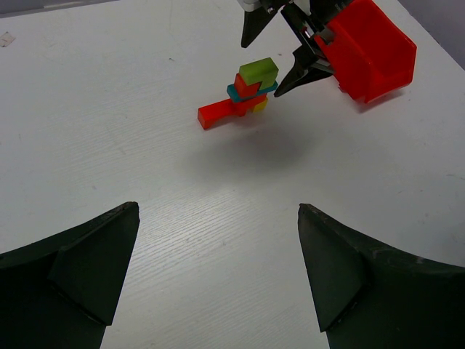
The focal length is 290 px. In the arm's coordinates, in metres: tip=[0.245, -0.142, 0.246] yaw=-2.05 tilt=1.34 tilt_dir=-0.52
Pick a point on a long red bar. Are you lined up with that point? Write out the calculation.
Long red bar: pixel (216, 114)
Spot straight below the gripper: (188, 271)
Error right in the picture ≈ 0.026 m
Error up in the picture ≈ 0.226 m
Picture right, in the arm's axes = (cos(yaw), sin(yaw)) = (cos(-2.05), sin(-2.05)) = (-0.461, -0.887)
Picture up, in the arm's axes = (-sin(yaw), cos(yaw)) = (0.887, -0.461)
Move = error right * picture right + error up * picture up = 0.026 * (-0.461, -0.887) + 0.226 * (0.887, -0.461) = (0.188, -0.127) m
Goal = tip + move = (0.245, -0.142) + (0.188, -0.127) = (0.433, -0.269) m
Length of the move = sqrt(0.188^2 + (-0.127)^2) = 0.227 m
Lined up (within 0.02 m)? 0.227 >= 0.02, so no
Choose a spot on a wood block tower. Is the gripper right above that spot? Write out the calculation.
Wood block tower: pixel (248, 90)
Spot straight below the gripper: (188, 271)
Error right in the picture ≈ 0.062 m
Error up in the picture ≈ 0.233 m
Picture right, in the arm's axes = (cos(yaw), sin(yaw)) = (cos(-2.05), sin(-2.05)) = (-0.461, -0.887)
Picture up, in the arm's axes = (-sin(yaw), cos(yaw)) = (0.887, -0.461)
Move = error right * picture right + error up * picture up = 0.062 * (-0.461, -0.887) + 0.233 * (0.887, -0.461) = (0.178, -0.162) m
Goal = tip + move = (0.245, -0.142) + (0.178, -0.162) = (0.423, -0.304) m
Length of the move = sqrt(0.178^2 + (-0.162)^2) = 0.241 m
Lined up (within 0.02 m)? 0.241 >= 0.02, so no
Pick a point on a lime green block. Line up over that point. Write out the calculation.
Lime green block: pixel (260, 70)
Spot straight below the gripper: (188, 271)
Error right in the picture ≈ 0.073 m
Error up in the picture ≈ 0.248 m
Picture right, in the arm's axes = (cos(yaw), sin(yaw)) = (cos(-2.05), sin(-2.05)) = (-0.461, -0.887)
Picture up, in the arm's axes = (-sin(yaw), cos(yaw)) = (0.887, -0.461)
Move = error right * picture right + error up * picture up = 0.073 * (-0.461, -0.887) + 0.248 * (0.887, -0.461) = (0.186, -0.179) m
Goal = tip + move = (0.245, -0.142) + (0.186, -0.179) = (0.431, -0.321) m
Length of the move = sqrt(0.186^2 + (-0.179)^2) = 0.258 m
Lined up already (within 0.02 m)? 0.258 >= 0.02, so no
